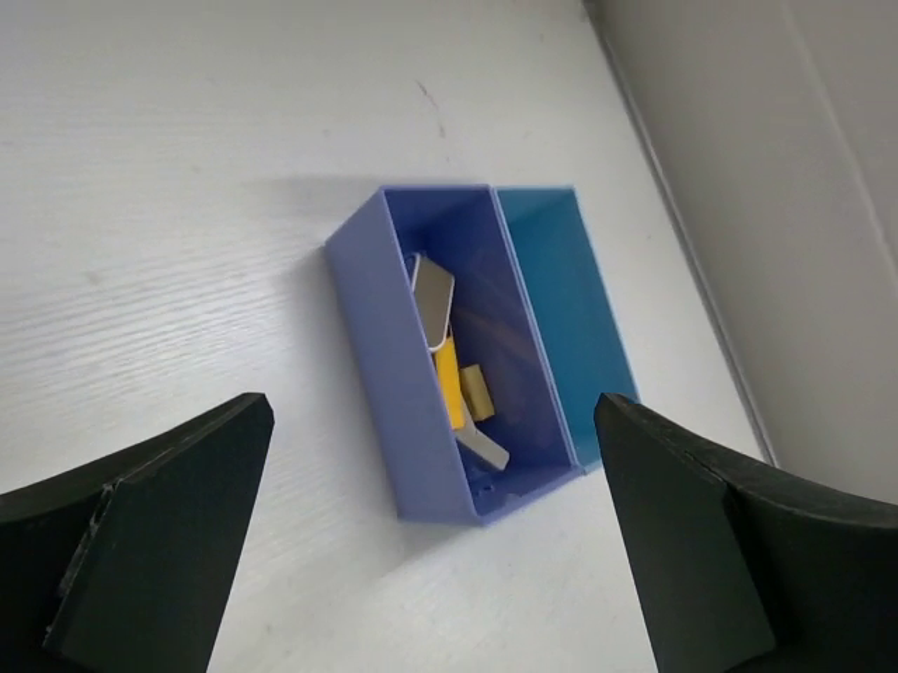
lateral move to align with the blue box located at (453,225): 7 millimetres to the right.
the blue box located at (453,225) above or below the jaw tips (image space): Above.
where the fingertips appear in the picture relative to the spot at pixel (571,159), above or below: Below.
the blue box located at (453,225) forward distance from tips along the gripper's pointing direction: 182 millimetres.
